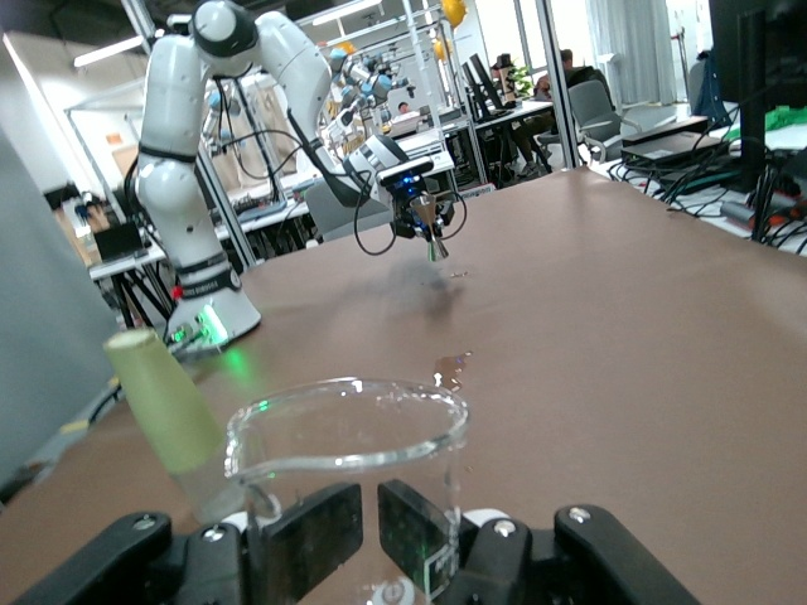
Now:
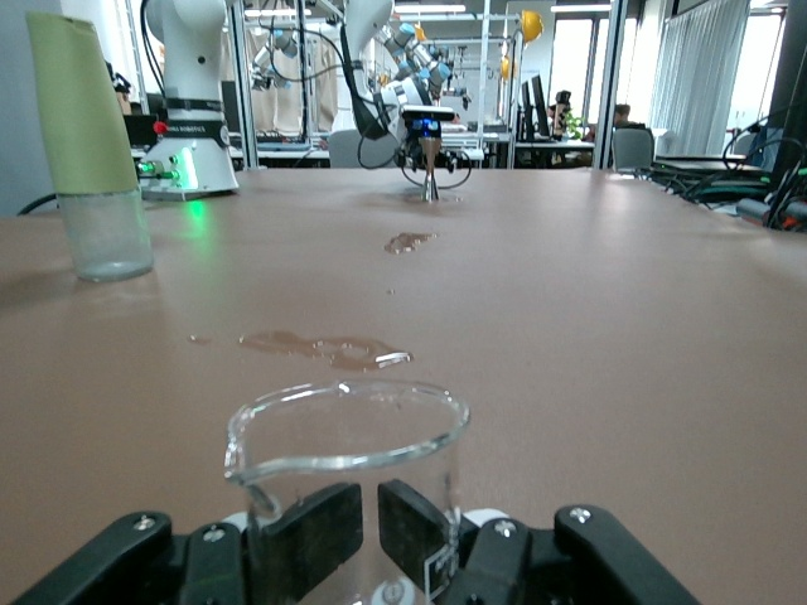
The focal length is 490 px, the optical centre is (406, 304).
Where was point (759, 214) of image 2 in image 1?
[745, 219]
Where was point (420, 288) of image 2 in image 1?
[490, 453]
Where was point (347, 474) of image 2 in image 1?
moved
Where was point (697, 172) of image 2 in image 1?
[670, 161]
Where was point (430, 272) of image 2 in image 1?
[489, 423]
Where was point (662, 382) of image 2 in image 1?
[732, 550]
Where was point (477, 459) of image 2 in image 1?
out of view
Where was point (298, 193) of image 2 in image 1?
[315, 305]
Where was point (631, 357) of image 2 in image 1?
[697, 517]
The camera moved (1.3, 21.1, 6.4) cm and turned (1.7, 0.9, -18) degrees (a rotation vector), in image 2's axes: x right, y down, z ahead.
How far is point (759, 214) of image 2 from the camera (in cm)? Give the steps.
Match in image 1: (745, 219)
Lens distortion: small
With the camera's turn undone = (745, 219) rotated by (-1.7, -0.9, 18) degrees = (741, 341)
Shift in y = 341 - 214 = 127 px
Pixels from centre = 341 - 304 = 37 px
Depth = (focal length * move down - pixels from centre * move ahead) / shift = (490 * 21.1 - 37 * 6.4) / 127 = (10339 - 236.8) / 127 = 10102.2 / 127 = 79.5 cm
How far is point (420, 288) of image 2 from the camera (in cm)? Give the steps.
Match in image 1: (490, 453)
Lens distortion: small
With the camera's turn undone = (490, 453) rotated by (-1.7, -0.9, 18) degrees = (430, 486)
Shift in y = 486 - 288 = 198 px
Pixels from centre = 486 - 304 = 182 px
Depth = (focal length * move down - pixels from centre * move ahead) / shift = (490 * 21.1 - 182 * 6.4) / 198 = (10339 - 1164.8) / 198 = 9174.2 / 198 = 46.3 cm
